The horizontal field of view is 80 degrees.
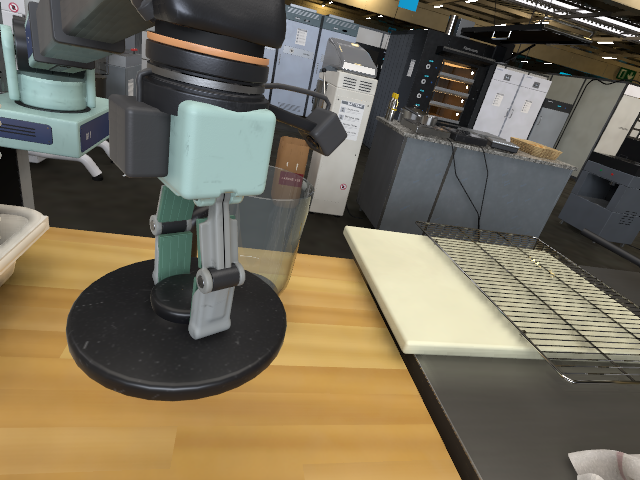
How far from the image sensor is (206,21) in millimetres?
171

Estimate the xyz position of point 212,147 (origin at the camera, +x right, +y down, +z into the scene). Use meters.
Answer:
(-0.054, -0.047, 0.192)

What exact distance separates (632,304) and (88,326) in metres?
1.088

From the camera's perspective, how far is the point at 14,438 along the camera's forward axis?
0.342 m

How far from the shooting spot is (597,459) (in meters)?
0.428

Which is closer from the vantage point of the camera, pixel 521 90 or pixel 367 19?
pixel 521 90

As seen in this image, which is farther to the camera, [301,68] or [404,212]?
[301,68]

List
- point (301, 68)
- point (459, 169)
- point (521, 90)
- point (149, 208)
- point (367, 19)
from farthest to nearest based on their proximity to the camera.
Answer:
point (367, 19) → point (521, 90) → point (301, 68) → point (459, 169) → point (149, 208)

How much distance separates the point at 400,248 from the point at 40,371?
2.102 ft

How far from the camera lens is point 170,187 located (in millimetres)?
218

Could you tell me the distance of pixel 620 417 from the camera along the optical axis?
526mm

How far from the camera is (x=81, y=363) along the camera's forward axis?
219 millimetres

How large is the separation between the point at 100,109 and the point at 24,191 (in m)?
0.372

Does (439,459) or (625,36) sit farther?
(625,36)

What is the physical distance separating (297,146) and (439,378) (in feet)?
9.308

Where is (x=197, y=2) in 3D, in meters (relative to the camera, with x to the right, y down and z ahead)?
(-0.054, -0.104, 0.167)

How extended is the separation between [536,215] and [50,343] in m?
3.758

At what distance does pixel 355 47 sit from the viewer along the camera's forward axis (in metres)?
3.231

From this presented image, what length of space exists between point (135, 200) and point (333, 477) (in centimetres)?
293.6

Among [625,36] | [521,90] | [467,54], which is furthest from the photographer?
[625,36]

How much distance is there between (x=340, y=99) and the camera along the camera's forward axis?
9.700ft

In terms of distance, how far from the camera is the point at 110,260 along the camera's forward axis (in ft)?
2.008

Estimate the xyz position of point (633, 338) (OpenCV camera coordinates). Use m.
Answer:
(0.548, 0.172, 0.663)
